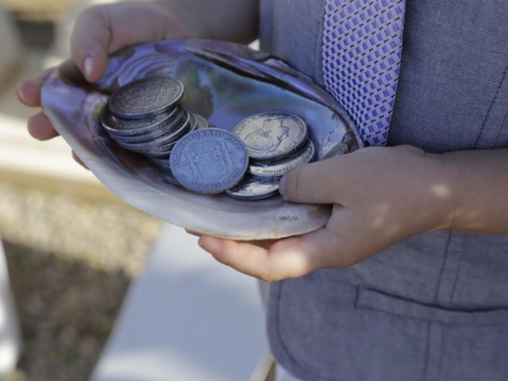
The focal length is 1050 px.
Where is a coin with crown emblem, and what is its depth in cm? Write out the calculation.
Location: (209, 161)
Opposite edges: (170, 163), (248, 158)
Apparent size = sqrt((248 - 170)^2 + (163 - 158)^2) = 78 px
Actual size: about 3.7 cm
Distance from the camera = focal length * actual size / apparent size = 1050 * 3.7 / 78 = 49.8 cm
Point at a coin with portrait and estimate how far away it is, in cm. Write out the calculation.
Location: (272, 134)
Opposite edges: (235, 134), (308, 132)
Apparent size = sqrt((308 - 235)^2 + (134 - 132)^2) = 73 px
Actual size: about 3.5 cm
Distance from the camera = focal length * actual size / apparent size = 1050 * 3.5 / 73 = 50.3 cm
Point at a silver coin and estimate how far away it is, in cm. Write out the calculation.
Location: (140, 125)
Opposite edges: (105, 129), (182, 117)
Apparent size = sqrt((182 - 105)^2 + (129 - 117)^2) = 78 px
Actual size: about 3.8 cm
Distance from the camera = focal length * actual size / apparent size = 1050 * 3.8 / 78 = 51.2 cm
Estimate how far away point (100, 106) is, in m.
0.529
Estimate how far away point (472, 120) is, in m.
0.467
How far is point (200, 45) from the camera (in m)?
0.538
